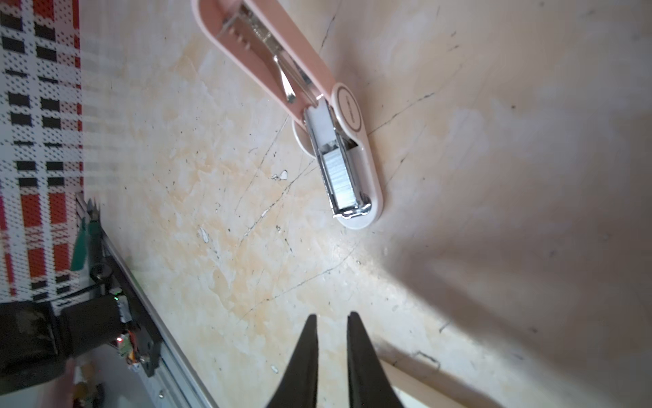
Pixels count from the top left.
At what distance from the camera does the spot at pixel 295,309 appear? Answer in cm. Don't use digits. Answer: sixteen centimetres
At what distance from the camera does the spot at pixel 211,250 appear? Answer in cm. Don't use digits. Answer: twenty-one centimetres
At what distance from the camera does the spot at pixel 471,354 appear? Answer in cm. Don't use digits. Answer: ten centimetres
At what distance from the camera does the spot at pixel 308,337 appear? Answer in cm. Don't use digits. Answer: eight centimetres
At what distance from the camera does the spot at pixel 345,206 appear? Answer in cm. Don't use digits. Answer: eleven centimetres
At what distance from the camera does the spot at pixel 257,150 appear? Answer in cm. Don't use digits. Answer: seventeen centimetres
